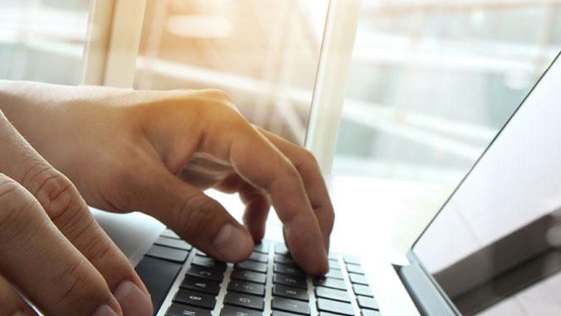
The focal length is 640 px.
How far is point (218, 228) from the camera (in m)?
0.246
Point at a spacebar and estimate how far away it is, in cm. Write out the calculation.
Pixel: (158, 277)
Edges: (156, 258), (156, 314)
Span in pixels = 314 - 258 = 56 px
Physical span: about 1.9 cm
Distance from the camera = focal length * physical span / span in pixels = 640 * 1.9 / 56 = 21.7 cm
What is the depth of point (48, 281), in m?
0.152
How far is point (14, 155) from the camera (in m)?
0.177
